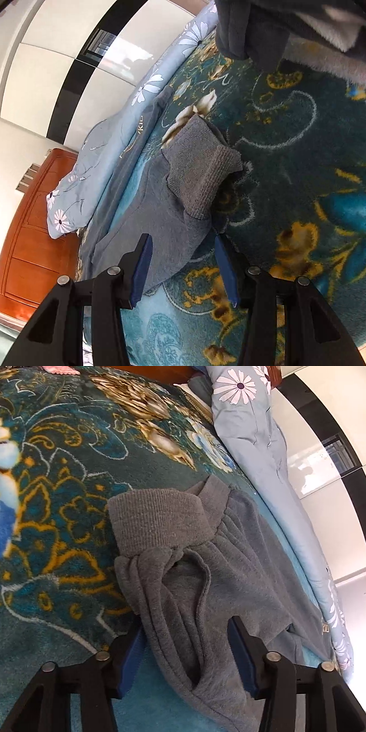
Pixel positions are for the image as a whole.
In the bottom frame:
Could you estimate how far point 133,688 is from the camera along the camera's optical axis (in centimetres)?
9.5

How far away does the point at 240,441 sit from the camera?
1.656ft

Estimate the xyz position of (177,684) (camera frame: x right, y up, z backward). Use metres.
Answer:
(-0.004, -0.083, -0.098)

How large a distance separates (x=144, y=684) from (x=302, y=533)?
0.677 m

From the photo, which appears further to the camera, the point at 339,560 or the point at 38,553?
the point at 339,560

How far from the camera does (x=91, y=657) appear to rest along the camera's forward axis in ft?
0.220

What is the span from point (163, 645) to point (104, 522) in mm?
99

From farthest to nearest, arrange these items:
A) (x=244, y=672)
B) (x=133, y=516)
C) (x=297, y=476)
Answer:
(x=297, y=476), (x=133, y=516), (x=244, y=672)

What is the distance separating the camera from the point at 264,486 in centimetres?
53.4

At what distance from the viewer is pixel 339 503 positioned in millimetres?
1362

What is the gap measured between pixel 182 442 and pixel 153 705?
0.399 m

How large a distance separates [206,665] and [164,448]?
0.297 m

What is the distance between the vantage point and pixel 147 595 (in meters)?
0.110

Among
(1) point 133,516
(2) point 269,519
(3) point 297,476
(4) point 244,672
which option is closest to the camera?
(4) point 244,672

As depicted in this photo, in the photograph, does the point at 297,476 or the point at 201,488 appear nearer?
the point at 201,488

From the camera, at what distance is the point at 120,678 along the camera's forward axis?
6.0cm

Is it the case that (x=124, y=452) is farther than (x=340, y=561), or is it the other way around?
(x=340, y=561)

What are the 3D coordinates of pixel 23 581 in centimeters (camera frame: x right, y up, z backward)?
(-9.1, -1.5, -8.0)

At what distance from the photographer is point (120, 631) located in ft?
0.360

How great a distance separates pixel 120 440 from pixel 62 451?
0.288 ft

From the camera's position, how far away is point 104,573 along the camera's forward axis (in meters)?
0.120

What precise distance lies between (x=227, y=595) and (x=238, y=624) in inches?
3.24

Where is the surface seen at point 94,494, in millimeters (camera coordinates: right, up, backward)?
(-73, 47, -144)
